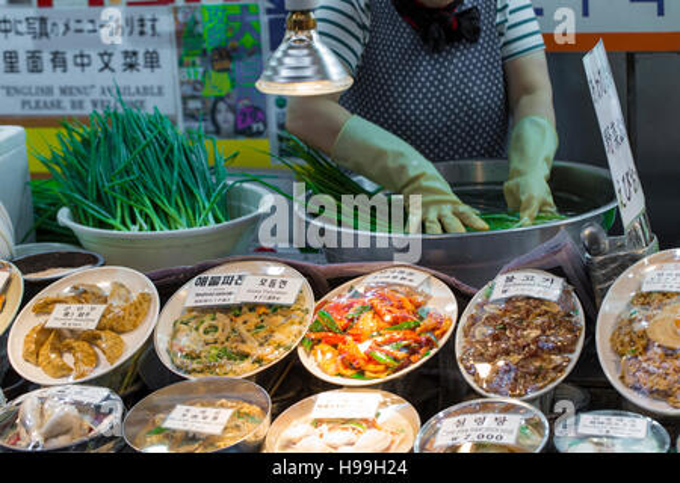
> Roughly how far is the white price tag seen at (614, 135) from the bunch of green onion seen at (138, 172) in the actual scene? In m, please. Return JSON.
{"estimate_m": 0.93}
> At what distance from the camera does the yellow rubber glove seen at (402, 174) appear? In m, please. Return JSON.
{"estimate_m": 2.34}
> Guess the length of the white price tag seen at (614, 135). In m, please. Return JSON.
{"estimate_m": 0.28}
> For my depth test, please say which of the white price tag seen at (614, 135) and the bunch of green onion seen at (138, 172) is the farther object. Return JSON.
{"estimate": "bunch of green onion"}
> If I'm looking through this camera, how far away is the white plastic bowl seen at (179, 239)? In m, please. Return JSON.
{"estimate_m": 2.17}
